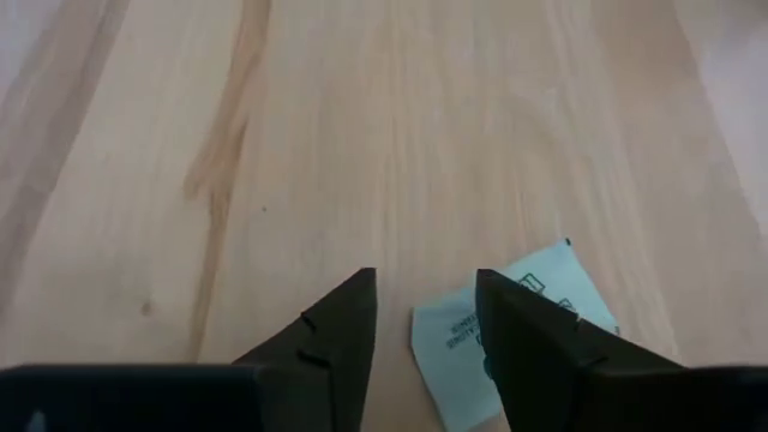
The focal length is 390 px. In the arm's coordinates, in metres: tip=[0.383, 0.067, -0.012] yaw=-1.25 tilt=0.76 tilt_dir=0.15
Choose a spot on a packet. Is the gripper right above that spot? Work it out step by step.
Packet: at (454, 366)
Going straight down, the gripper lands at: (422, 282)
Gap right in the image ≈ 0.008 m
Gap up in the image ≈ -0.021 m
Image right, in the arm's axes = (cos(yaw), sin(yaw)) = (cos(-1.25), sin(-1.25)) = (0.315, -0.949)
Image up, in the arm's axes = (-sin(yaw), cos(yaw)) = (0.949, 0.315)
Move = gap right · image right + gap up · image up = 0.008 · (0.315, -0.949) + (-0.021) · (0.949, 0.315) = (-0.017, -0.014) m
New position = tip + move = (0.383, 0.067) + (-0.017, -0.014) = (0.366, 0.053) m
Length of the move = √((-0.017)² + (-0.014)²) = 0.022 m
Lined up (within 0.02 m)? 0.022 ≥ 0.02, so no
